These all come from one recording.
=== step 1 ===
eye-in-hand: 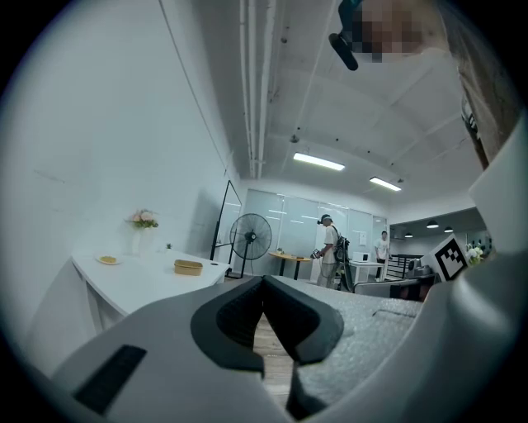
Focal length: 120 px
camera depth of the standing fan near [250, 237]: 213 centimeters.
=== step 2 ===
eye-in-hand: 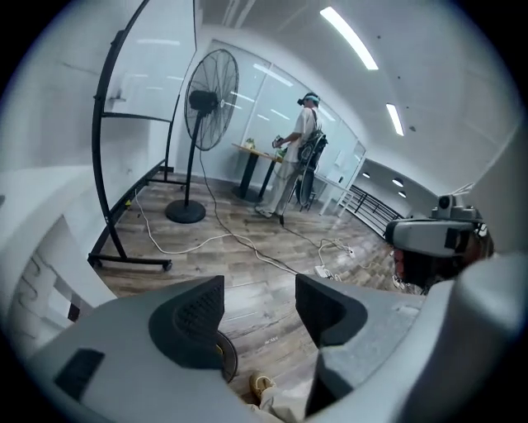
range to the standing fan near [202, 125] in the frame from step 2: 84 centimeters.
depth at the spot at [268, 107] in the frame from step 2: 194 centimeters.
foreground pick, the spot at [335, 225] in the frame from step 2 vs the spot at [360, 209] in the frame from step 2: The spot at [335, 225] in the frame from step 2.
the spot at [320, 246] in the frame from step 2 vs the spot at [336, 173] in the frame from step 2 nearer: The spot at [320, 246] in the frame from step 2.
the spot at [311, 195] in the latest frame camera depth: 261 centimeters.
